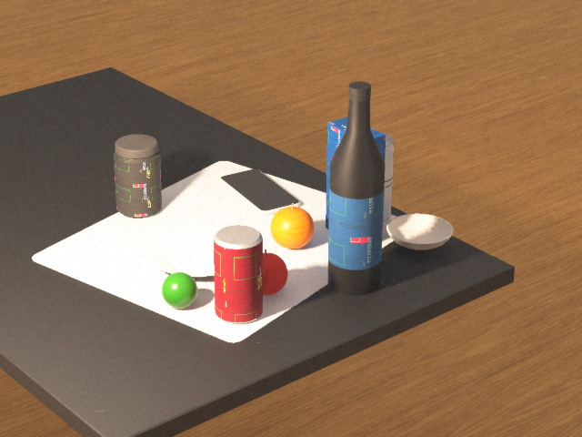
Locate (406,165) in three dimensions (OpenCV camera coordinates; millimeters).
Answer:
(331, -153, 4119)

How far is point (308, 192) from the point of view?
7.616 feet

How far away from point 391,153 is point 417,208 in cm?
169.9

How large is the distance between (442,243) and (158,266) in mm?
422

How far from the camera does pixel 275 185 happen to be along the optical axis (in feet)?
7.631

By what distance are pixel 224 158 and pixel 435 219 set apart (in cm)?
43.1

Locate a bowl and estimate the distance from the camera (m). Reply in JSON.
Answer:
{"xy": [419, 231], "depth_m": 2.189}

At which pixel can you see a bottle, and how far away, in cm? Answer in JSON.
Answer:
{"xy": [356, 202], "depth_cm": 195.7}

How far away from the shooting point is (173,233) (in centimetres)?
215.1

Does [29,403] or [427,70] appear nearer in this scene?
[29,403]

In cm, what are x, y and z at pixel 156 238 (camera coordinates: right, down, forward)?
(-20.0, 2.9, 213.4)

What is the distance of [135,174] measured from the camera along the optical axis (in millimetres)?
2192

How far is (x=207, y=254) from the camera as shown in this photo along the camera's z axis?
2.119 m

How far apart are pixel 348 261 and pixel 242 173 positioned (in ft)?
1.387

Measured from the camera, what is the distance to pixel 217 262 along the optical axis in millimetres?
1916

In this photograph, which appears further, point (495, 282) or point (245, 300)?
point (495, 282)

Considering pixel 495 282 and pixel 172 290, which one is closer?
pixel 172 290

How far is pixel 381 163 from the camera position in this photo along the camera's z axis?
1957 mm

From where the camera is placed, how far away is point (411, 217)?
219.8 centimetres
